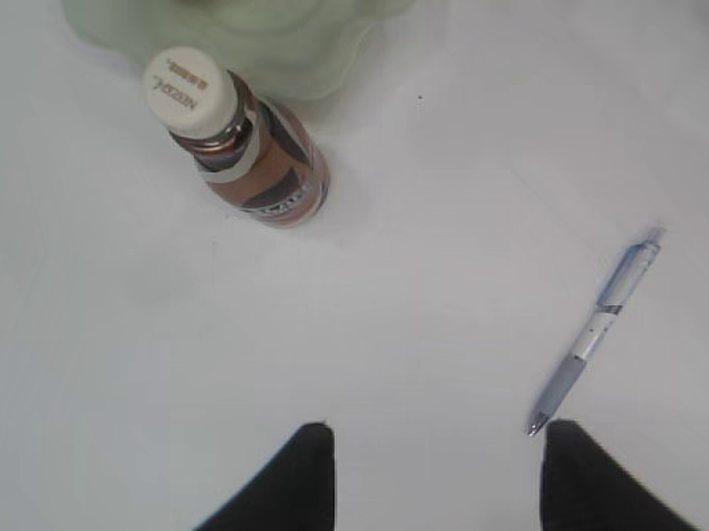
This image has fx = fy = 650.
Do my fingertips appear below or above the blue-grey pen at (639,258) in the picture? below
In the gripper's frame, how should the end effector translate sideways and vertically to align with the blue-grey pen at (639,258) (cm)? 12.4 to the right, 4.7 down
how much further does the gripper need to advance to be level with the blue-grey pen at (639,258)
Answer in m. 0.278
